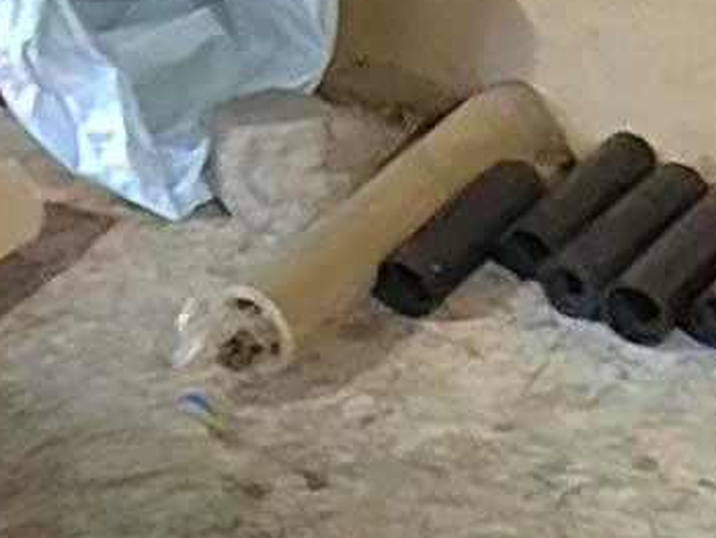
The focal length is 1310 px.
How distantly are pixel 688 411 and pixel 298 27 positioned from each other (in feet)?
1.829

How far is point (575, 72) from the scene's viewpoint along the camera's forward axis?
3.883 feet

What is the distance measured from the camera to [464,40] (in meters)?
1.306

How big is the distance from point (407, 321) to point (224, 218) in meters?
0.248

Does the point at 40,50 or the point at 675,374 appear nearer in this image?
the point at 675,374

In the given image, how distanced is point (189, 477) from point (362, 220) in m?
0.291

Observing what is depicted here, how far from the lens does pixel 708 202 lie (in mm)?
1065

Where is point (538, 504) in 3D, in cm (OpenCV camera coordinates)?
(11.7, 15.2, 85.0)

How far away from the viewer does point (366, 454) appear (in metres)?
0.907

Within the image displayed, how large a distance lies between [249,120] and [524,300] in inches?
11.87

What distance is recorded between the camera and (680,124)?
113.5cm

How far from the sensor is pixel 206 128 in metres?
1.193

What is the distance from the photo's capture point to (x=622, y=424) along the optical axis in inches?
35.53

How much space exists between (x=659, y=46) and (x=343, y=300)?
358 millimetres

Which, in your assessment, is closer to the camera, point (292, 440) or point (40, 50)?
point (292, 440)

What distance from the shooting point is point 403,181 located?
113.2cm

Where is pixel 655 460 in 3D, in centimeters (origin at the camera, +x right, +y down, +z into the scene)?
(19.7, 12.7, 86.7)

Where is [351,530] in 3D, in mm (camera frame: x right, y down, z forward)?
(-4, 165, 832)

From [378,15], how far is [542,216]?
332 millimetres

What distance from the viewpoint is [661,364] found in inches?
37.34

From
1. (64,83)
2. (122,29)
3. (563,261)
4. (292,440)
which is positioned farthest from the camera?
(122,29)

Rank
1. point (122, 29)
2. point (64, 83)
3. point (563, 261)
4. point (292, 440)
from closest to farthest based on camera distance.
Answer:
1. point (292, 440)
2. point (563, 261)
3. point (64, 83)
4. point (122, 29)

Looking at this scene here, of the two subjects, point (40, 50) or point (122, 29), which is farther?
point (122, 29)
